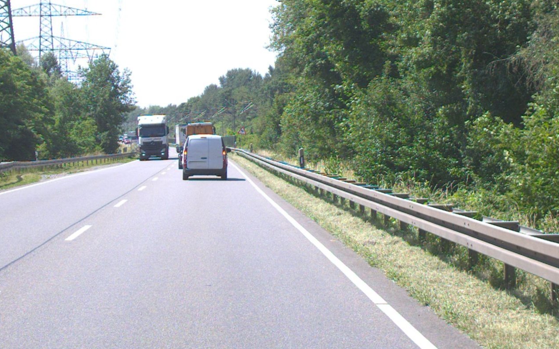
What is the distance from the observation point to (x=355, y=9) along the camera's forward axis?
55.1 meters

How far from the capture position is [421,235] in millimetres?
21549

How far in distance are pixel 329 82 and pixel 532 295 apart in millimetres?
65115

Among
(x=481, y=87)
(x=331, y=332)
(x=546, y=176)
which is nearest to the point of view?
(x=331, y=332)

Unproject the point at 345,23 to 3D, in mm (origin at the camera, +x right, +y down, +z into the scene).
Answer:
(2437, -5535, 55795)

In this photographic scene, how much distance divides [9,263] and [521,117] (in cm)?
2041

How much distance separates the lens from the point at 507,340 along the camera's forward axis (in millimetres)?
11186

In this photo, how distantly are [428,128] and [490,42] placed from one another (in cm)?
628

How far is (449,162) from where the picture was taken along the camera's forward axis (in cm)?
4227

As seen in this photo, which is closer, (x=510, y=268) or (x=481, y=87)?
(x=510, y=268)

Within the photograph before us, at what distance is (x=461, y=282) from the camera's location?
1525cm

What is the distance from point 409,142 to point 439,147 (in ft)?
4.61

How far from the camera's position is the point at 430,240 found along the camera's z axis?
20.6 metres

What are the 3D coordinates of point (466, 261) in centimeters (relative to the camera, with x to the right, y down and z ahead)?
(211, 98, 1717)

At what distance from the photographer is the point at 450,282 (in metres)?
15.4

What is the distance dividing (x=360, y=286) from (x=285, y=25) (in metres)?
55.4

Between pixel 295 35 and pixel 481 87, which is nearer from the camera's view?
pixel 481 87

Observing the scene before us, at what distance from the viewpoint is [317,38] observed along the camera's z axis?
63723 mm

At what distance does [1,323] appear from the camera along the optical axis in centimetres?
1237

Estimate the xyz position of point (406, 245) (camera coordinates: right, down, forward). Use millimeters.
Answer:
(1725, 957, 20618)

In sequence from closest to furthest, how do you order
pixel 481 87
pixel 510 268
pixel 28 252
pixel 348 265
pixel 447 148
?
1. pixel 510 268
2. pixel 348 265
3. pixel 28 252
4. pixel 481 87
5. pixel 447 148

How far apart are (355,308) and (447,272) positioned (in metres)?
2.86

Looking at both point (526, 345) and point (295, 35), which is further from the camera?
point (295, 35)
